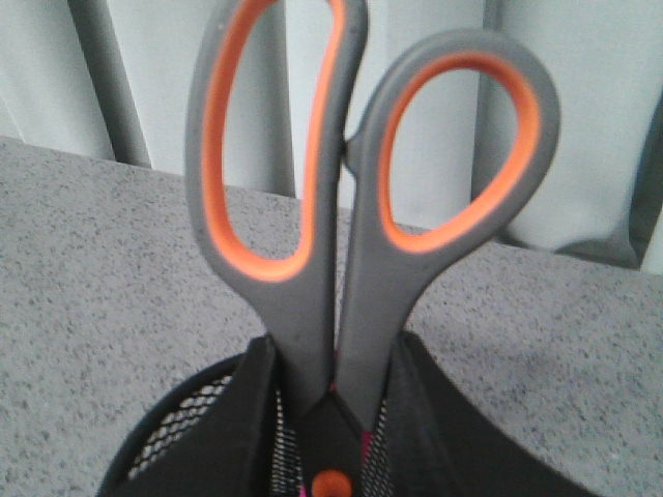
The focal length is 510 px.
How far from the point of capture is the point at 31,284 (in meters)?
0.299

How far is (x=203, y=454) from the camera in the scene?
0.071m

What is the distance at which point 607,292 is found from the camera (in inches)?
12.57

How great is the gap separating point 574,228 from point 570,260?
4.5cm

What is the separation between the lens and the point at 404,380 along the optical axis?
0.093 metres

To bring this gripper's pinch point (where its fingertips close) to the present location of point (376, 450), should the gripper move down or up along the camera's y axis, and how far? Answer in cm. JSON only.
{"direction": "down", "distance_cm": 2.2}

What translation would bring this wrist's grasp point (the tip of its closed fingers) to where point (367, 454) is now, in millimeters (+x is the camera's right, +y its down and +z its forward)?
(7, 21, 8)

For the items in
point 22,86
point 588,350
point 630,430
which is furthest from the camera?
point 22,86

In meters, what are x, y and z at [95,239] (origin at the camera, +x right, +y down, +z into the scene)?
(-0.156, 0.001, 0.332)

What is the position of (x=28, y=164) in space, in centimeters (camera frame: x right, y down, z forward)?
(-23.6, -5.7, 39.4)

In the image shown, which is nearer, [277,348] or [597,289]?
[277,348]

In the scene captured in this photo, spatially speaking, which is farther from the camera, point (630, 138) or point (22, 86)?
point (22, 86)

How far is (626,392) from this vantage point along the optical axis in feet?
0.859

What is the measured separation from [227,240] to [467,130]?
0.245m

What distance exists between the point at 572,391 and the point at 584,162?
158 mm

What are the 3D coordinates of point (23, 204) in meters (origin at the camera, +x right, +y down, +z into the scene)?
(-0.217, -0.023, 0.356)

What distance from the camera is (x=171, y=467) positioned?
67mm

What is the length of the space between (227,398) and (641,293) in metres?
0.314

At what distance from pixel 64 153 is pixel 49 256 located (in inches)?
4.99

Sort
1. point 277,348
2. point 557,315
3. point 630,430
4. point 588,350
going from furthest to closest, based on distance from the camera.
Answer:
point 557,315 → point 588,350 → point 630,430 → point 277,348

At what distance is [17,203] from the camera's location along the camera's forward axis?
356 mm

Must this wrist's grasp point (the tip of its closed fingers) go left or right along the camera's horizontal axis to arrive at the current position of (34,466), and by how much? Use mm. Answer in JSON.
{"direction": "left", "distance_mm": 129}

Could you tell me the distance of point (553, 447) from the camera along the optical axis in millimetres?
237

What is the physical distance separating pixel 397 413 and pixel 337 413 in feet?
0.088

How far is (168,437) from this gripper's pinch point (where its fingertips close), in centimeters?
5.8

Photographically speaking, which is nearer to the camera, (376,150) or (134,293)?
(376,150)

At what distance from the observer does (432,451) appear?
2.80 inches
